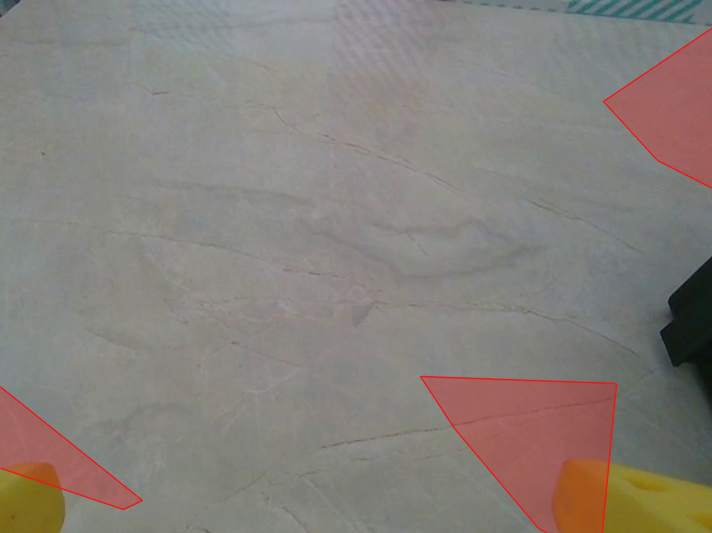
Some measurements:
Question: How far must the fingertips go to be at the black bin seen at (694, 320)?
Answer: 150mm

